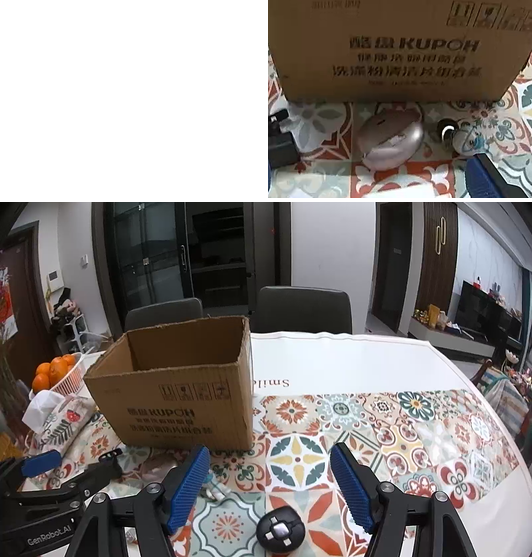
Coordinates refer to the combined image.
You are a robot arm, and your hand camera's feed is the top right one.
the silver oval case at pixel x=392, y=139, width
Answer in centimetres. 5.7 centimetres wide.
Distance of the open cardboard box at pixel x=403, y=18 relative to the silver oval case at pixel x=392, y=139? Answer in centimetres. Close to 9.8 centimetres.
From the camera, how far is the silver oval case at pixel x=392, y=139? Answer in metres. I'd estimate 0.226 metres.
